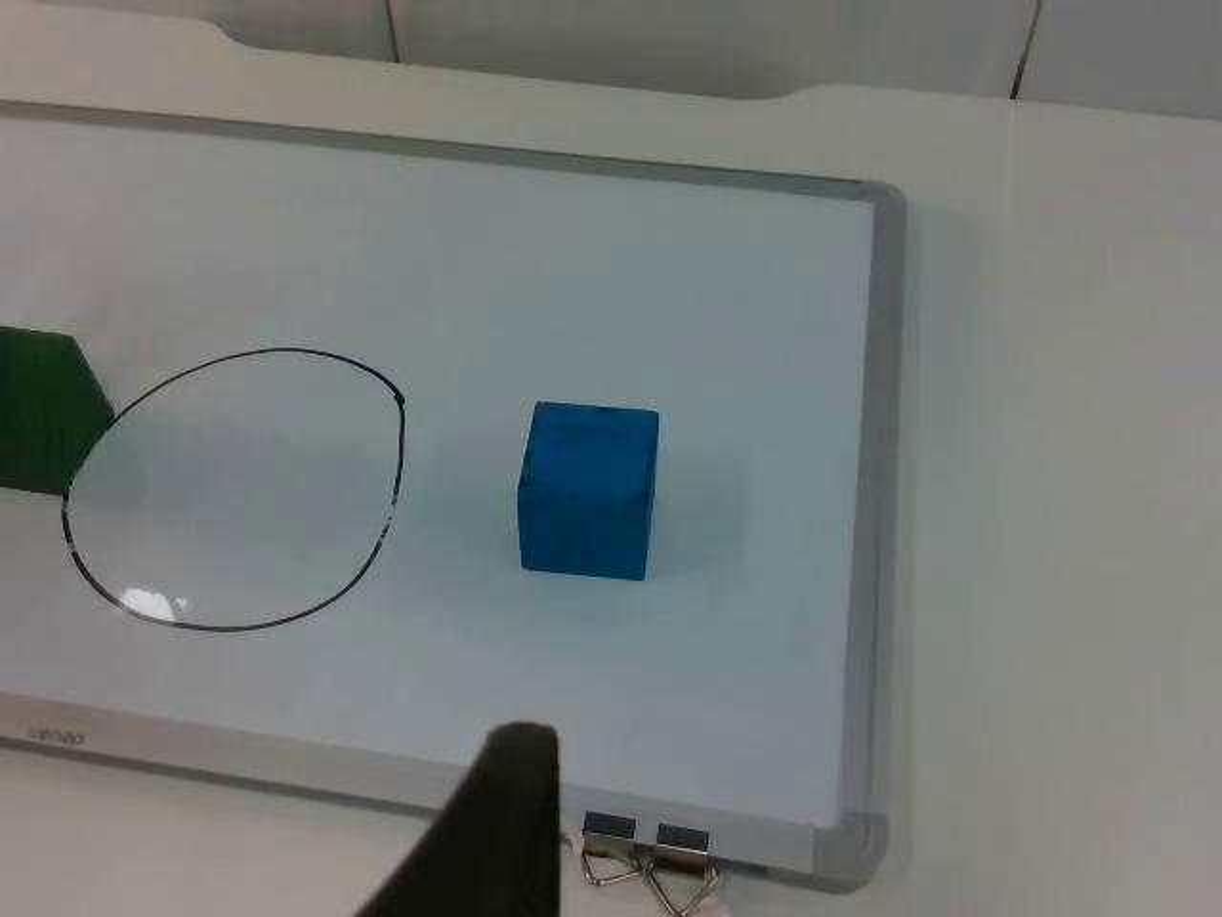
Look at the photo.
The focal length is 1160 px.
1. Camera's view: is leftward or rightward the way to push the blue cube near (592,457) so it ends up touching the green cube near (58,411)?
leftward
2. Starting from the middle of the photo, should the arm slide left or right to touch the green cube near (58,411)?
left
